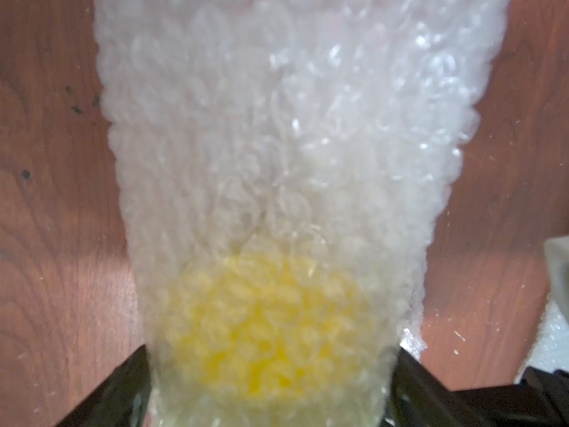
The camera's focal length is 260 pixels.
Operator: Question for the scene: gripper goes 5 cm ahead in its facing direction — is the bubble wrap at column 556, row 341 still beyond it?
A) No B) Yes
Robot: B) Yes
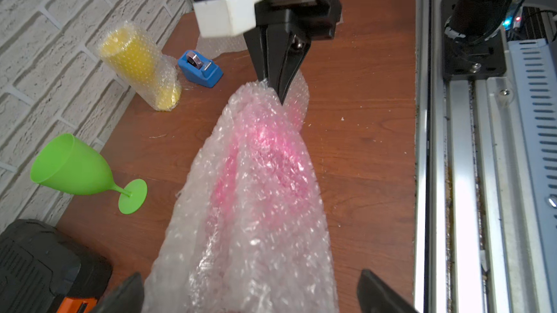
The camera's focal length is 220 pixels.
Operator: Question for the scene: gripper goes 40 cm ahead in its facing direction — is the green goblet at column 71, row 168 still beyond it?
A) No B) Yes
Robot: A) No
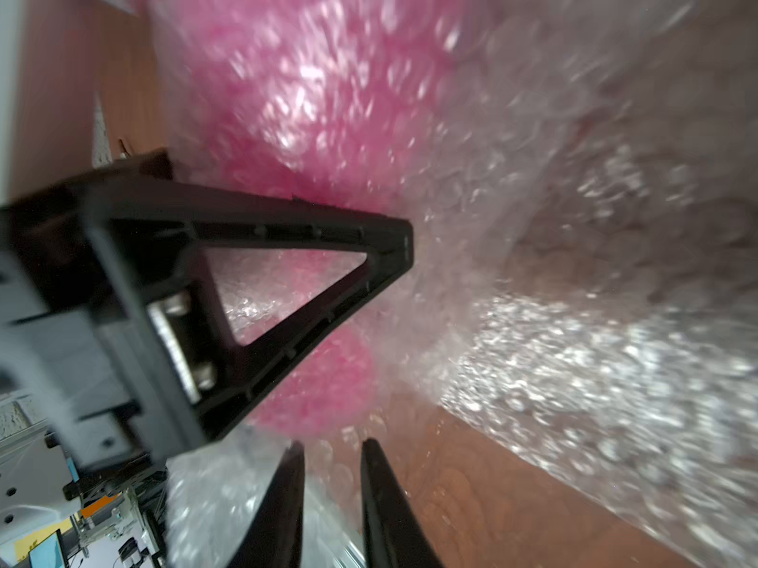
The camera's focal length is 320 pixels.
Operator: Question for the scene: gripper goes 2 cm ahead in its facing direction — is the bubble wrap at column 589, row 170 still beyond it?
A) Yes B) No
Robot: A) Yes
